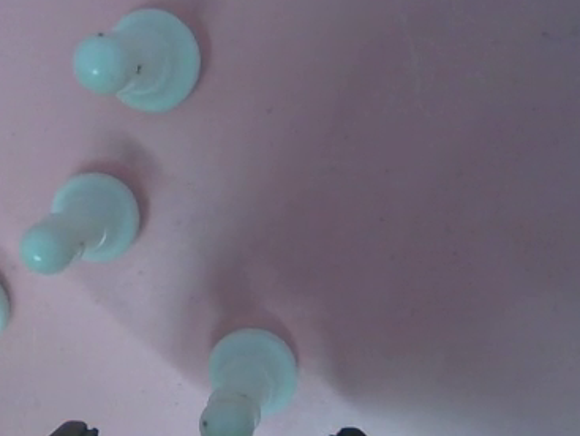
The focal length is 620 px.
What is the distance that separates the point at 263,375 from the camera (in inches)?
4.23

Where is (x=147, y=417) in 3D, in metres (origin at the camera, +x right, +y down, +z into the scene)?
(-0.028, 0.039, 0.116)

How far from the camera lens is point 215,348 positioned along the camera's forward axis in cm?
10.9

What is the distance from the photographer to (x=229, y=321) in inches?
4.27

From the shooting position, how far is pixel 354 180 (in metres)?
0.10

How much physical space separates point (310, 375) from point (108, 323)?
39 millimetres

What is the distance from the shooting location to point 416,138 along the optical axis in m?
0.10

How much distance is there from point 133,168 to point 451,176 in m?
0.05

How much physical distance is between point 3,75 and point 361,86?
0.06 metres

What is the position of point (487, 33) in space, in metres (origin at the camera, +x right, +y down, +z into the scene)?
(0.027, -0.026, 0.091)

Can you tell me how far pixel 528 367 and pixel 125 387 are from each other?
0.07 m

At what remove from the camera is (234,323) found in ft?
0.35

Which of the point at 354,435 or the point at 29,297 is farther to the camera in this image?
the point at 29,297

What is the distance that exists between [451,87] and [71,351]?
0.270ft

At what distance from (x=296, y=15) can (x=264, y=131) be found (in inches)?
0.71

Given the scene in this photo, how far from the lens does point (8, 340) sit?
11.8 centimetres

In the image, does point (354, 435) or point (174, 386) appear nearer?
point (354, 435)

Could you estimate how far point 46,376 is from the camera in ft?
0.39

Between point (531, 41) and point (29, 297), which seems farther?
point (29, 297)

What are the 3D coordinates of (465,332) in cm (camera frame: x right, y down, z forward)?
(2.8, 1.8, 10.2)

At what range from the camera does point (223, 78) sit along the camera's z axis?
0.322 ft
